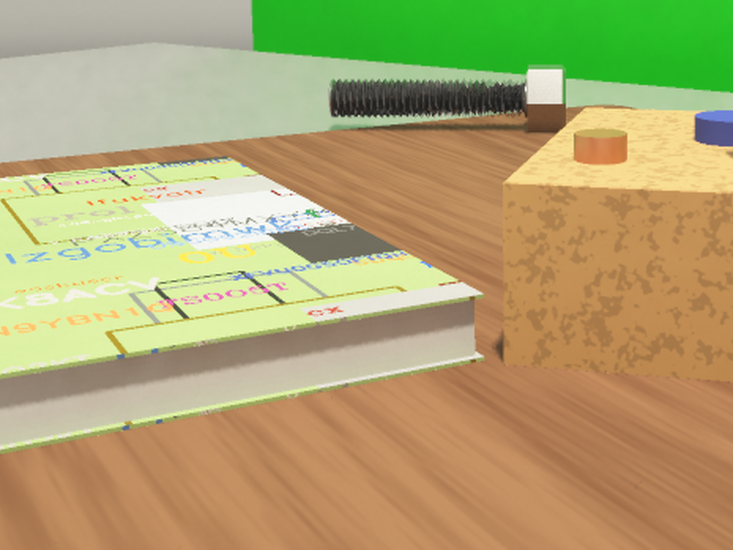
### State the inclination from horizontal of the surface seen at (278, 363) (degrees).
90

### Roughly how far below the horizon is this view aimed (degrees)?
16

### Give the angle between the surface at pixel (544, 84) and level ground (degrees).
60

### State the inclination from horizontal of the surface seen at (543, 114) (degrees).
60

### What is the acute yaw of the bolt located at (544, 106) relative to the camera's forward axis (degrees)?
81

